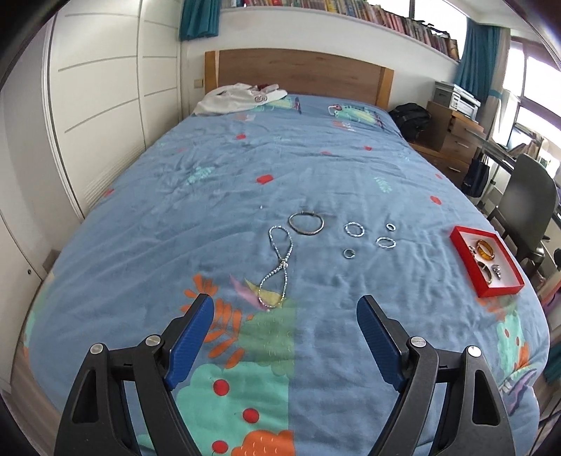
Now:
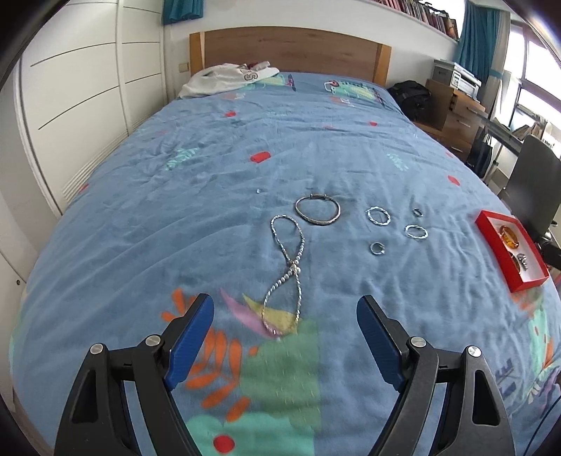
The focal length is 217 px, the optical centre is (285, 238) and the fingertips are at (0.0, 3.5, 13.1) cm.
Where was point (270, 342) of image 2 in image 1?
[262, 312]
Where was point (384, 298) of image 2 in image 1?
[350, 290]
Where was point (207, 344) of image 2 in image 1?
[217, 311]
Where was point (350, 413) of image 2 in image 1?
[316, 368]
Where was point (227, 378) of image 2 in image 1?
[230, 334]
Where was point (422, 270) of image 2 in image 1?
[385, 272]
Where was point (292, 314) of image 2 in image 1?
[279, 294]
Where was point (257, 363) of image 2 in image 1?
[252, 325]
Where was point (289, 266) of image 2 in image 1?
[280, 262]
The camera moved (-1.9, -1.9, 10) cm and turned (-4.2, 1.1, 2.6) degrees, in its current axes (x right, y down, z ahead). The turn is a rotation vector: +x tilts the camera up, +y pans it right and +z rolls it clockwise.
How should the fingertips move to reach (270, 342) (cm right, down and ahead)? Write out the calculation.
In image 1: (262, 312)
Lens distortion: too large to triangulate
Depth by eye ~ 19.5 cm
Right of the camera ~ -1.4 cm
Down from the camera ~ 10.2 cm
Offset = (right, down, depth) - fingertips = (-1.4, 10.2, 19.5) - (0.0, 3.5, 13.1) = (-1.4, 6.7, 6.4) cm
Would closing now pinch that exact spot? no
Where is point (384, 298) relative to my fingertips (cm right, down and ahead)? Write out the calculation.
In image 1: (350, 290)
Lens distortion: too large to triangulate
Depth by eye ~ 23.1 cm
Right of the camera ~ 11.8 cm
Down from the camera ~ 7.1 cm
Offset = (right, down, depth) - fingertips = (11.8, 7.1, 23.1) - (0.0, 3.5, 13.1) = (11.8, 3.6, 10.0) cm
Would closing now pinch that exact spot? no
